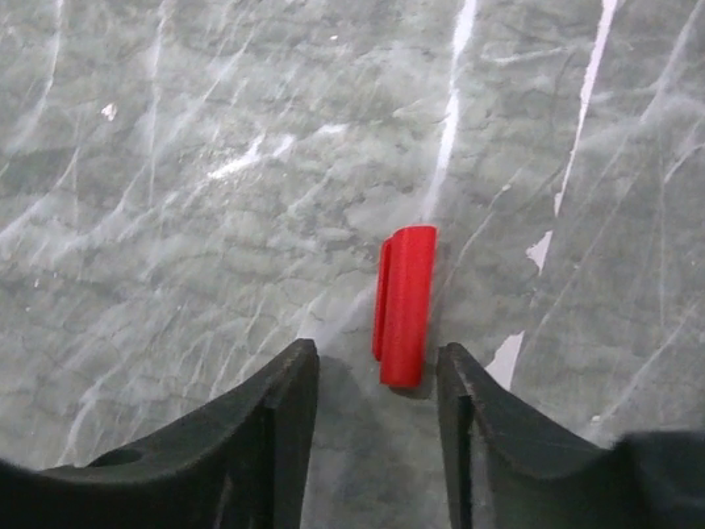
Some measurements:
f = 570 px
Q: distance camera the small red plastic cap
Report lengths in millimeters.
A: 148 mm
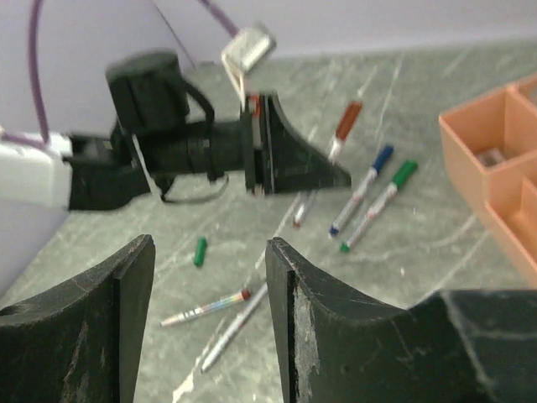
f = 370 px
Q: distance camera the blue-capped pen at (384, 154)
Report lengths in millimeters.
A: 461 mm
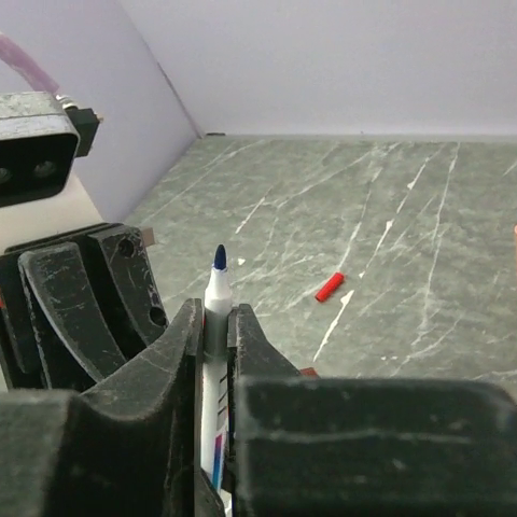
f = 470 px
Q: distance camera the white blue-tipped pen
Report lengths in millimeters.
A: 137 mm
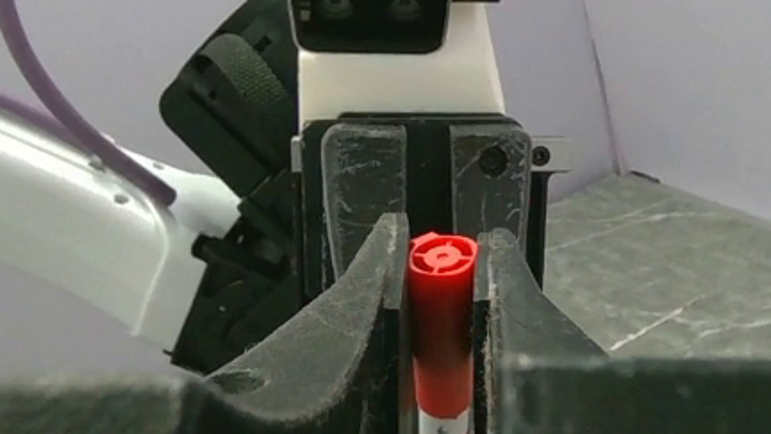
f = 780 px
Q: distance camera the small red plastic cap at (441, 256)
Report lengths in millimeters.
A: 124 mm
